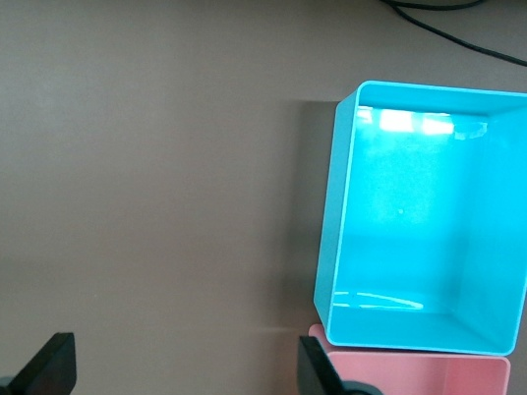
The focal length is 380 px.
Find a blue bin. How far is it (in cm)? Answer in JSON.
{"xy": [423, 263], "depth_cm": 56.0}
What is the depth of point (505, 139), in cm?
50.4
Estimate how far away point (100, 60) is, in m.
0.515
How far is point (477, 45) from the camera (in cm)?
51.8
